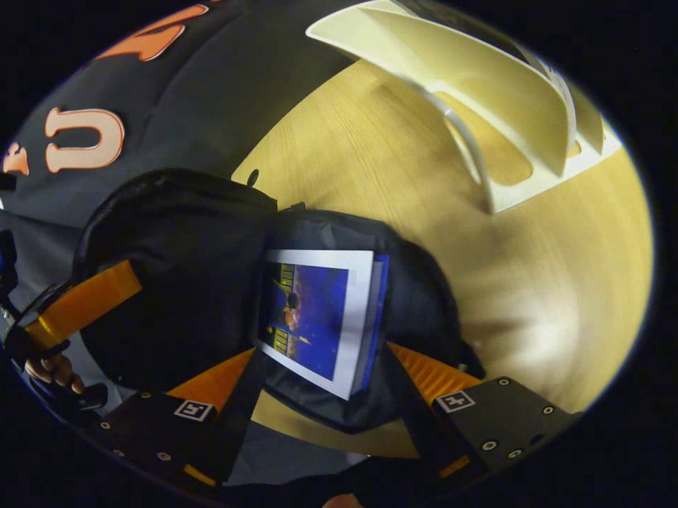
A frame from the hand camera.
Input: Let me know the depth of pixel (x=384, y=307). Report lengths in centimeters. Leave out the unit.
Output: 19.8
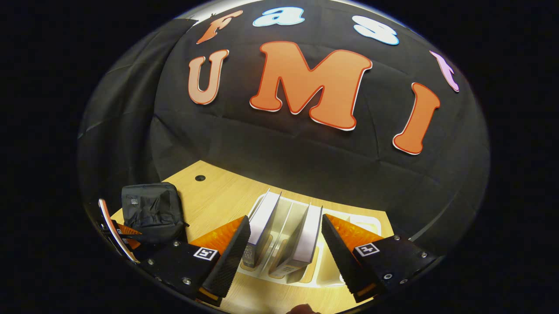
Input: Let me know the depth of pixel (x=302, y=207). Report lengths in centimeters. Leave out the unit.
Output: 34.3
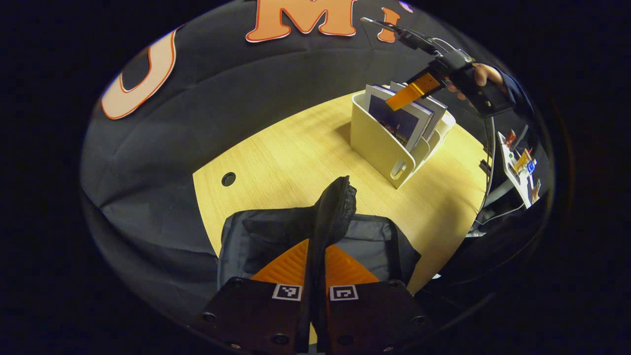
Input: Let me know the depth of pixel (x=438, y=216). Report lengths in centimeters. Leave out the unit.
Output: 35.7
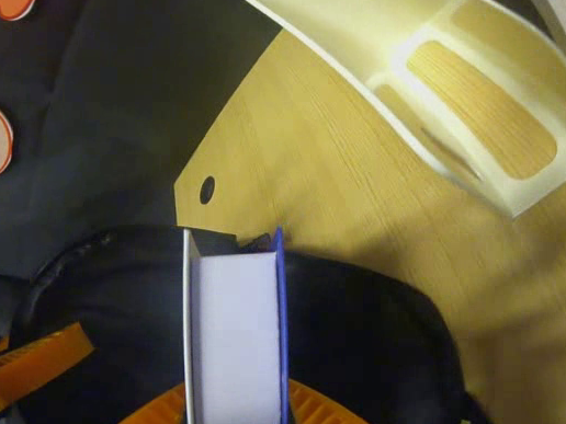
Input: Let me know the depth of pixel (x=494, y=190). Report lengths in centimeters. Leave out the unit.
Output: 22.8
